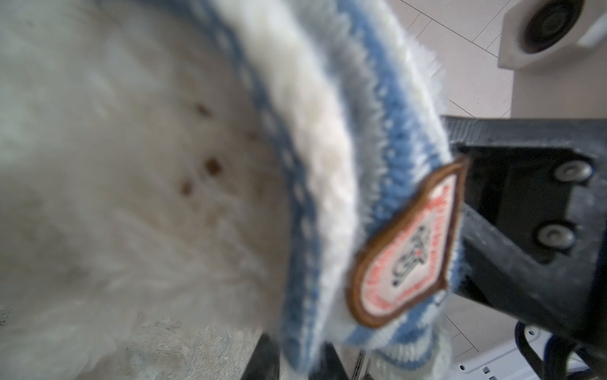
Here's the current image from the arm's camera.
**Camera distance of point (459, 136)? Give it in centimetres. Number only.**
7.2

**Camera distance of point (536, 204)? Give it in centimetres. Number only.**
7.5

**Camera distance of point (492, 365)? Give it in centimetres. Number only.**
29.9

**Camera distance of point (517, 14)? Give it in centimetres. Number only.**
10.3

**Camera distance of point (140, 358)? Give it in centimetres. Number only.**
23.6

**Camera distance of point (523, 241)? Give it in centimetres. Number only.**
7.5

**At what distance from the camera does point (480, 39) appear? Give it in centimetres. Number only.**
54.2

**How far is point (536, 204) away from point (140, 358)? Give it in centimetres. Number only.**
34.4

